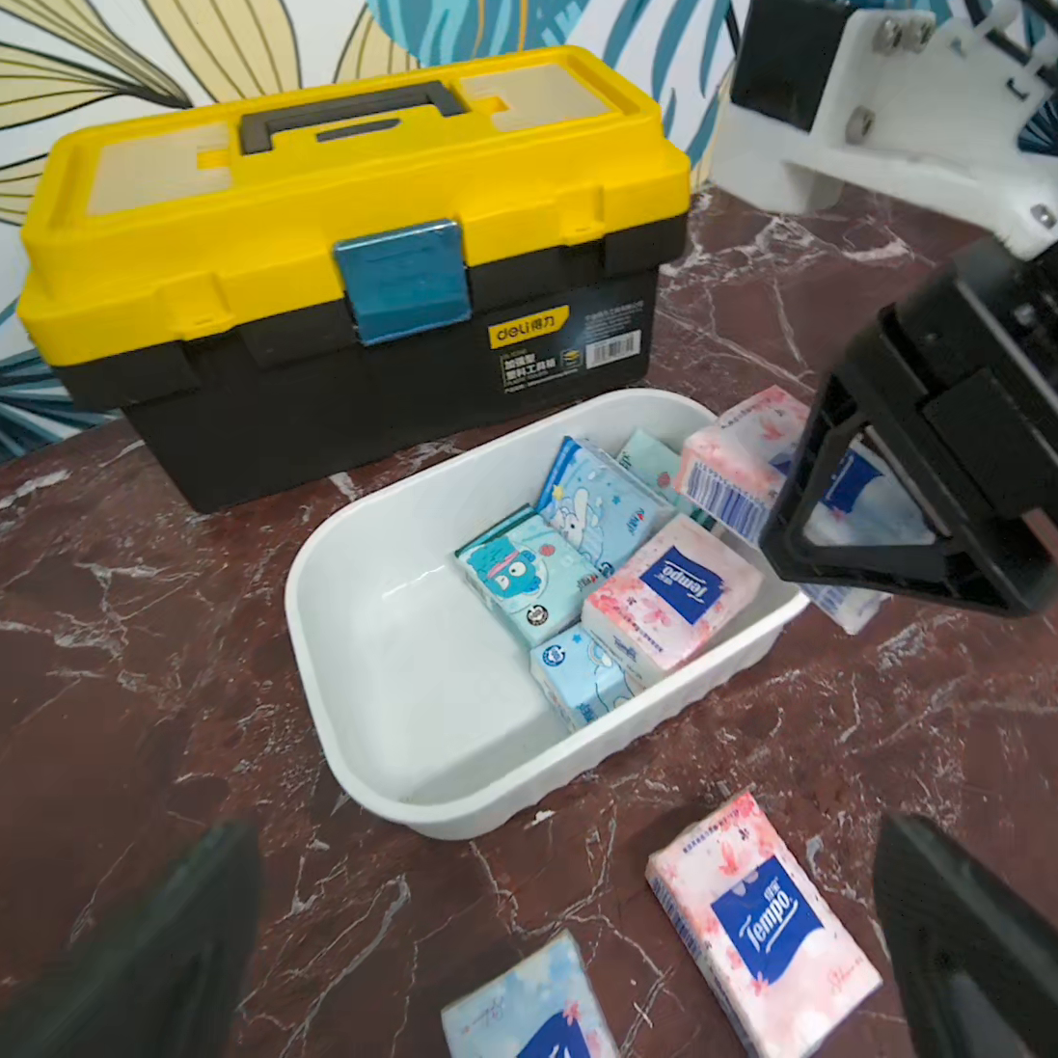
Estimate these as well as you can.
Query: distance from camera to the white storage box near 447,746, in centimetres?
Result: 31.9 centimetres, roughly.
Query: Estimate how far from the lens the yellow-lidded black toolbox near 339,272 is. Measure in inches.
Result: Around 13.3 inches.
